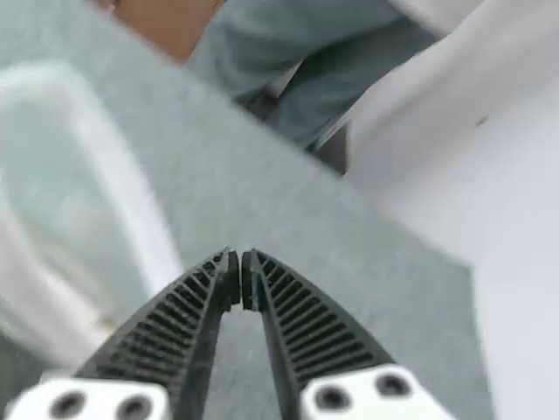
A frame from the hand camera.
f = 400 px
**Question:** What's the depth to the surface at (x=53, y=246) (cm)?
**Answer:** 31.6 cm or so.

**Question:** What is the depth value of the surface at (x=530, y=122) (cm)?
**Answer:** It's roughly 73.8 cm from the lens.

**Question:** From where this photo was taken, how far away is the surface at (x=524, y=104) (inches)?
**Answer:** Somewhere near 30.6 in.

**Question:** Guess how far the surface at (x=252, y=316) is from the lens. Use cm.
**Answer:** Around 37.8 cm.

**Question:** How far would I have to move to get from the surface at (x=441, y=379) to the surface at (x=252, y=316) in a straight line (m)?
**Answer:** Estimated: 0.254 m.

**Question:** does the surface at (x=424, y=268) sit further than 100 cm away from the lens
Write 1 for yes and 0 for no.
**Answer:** 0

